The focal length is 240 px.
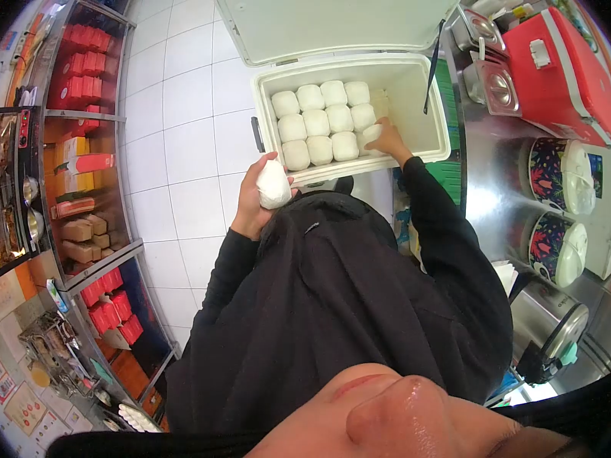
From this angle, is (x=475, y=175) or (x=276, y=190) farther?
(x=475, y=175)

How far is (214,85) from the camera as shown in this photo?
4.070ft

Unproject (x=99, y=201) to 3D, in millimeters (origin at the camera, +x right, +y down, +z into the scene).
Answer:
(-1723, -247, 1389)

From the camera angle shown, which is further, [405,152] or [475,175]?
[475,175]

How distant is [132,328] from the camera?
1473 mm

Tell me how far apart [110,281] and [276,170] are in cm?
180.4

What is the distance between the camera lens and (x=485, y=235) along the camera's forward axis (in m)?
0.595

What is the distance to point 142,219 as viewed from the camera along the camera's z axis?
1.522 meters

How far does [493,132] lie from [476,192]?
23.3 centimetres

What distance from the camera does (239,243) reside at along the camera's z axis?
395mm

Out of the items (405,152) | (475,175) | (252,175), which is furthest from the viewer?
(475,175)

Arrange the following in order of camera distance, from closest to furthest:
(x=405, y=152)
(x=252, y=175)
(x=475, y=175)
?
(x=252, y=175)
(x=405, y=152)
(x=475, y=175)

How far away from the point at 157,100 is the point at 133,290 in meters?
1.491

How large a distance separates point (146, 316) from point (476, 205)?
7.472 ft

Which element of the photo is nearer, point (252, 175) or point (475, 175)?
point (252, 175)

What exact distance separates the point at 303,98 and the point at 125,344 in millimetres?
2239

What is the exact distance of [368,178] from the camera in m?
1.422

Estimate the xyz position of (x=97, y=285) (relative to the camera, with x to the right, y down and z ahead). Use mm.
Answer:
(-1533, 399, 1186)

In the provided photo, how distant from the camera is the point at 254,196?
38.5 centimetres

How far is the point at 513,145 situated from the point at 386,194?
83.9 cm

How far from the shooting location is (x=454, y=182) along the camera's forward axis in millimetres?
943

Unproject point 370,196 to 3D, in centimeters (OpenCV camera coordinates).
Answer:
(41.5, -20.6, 145.0)

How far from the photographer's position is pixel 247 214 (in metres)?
0.387
